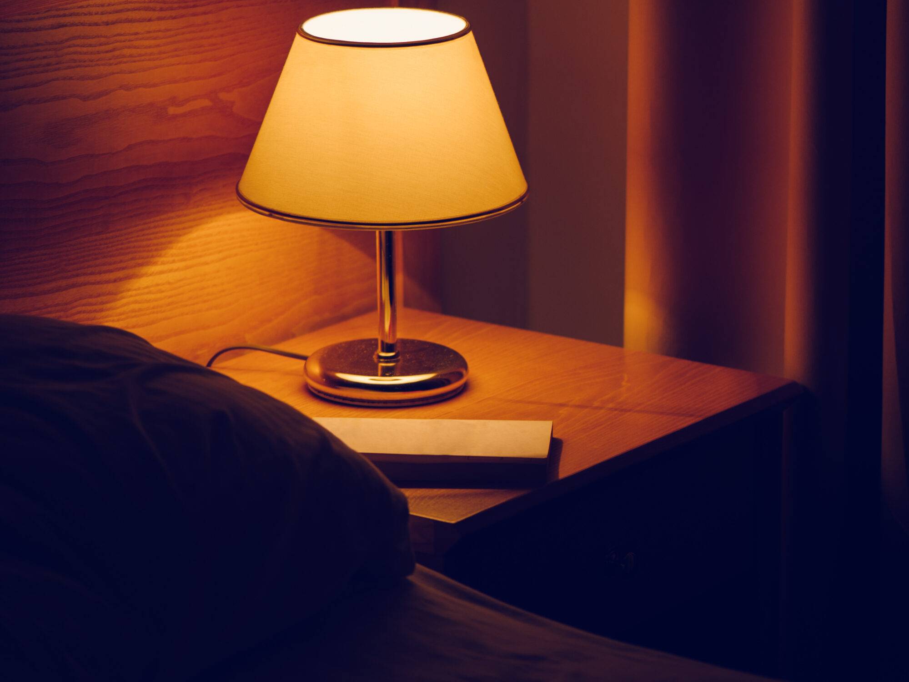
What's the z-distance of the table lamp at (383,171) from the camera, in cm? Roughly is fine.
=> 165 cm
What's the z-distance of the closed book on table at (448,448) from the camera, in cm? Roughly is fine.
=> 158 cm
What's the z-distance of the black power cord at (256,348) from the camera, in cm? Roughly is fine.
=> 182 cm
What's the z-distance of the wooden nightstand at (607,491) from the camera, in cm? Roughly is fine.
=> 166 cm
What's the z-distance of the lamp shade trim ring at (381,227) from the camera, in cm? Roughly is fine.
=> 165 cm
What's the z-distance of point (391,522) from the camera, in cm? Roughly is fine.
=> 138 cm
